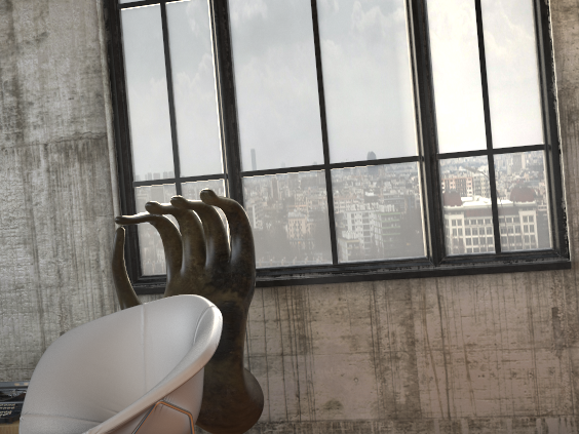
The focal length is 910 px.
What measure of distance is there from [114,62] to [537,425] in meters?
3.09

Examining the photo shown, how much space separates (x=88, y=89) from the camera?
5287 millimetres

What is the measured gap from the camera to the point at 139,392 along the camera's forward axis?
3971mm

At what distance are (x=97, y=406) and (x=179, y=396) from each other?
55 centimetres

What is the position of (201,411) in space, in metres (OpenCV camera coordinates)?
(-0.43, 0.96, 4.54)

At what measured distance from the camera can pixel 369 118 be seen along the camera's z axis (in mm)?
4940

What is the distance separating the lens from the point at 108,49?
5.32 metres

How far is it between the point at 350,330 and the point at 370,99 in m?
1.26

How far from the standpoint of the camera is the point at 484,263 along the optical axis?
15.6ft

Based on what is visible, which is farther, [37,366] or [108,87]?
[108,87]

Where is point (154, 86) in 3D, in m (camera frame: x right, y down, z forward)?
(-0.78, -0.75, 5.29)

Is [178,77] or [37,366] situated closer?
[37,366]

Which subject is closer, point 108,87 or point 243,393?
point 243,393

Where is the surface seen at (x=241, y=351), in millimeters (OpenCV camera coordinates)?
(-230, 652, 4439)

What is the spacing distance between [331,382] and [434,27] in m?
1.99

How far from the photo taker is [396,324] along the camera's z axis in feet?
15.9

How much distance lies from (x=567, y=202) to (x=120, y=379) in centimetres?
235

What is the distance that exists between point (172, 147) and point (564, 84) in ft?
7.21

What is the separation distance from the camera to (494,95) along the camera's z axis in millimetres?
4747

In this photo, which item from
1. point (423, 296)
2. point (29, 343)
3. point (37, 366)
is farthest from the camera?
point (29, 343)

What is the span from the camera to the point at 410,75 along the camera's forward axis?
4.87 meters

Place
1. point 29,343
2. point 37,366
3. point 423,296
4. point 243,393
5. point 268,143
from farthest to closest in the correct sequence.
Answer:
1. point 29,343
2. point 268,143
3. point 423,296
4. point 243,393
5. point 37,366

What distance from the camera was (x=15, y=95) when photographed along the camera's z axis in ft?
17.8
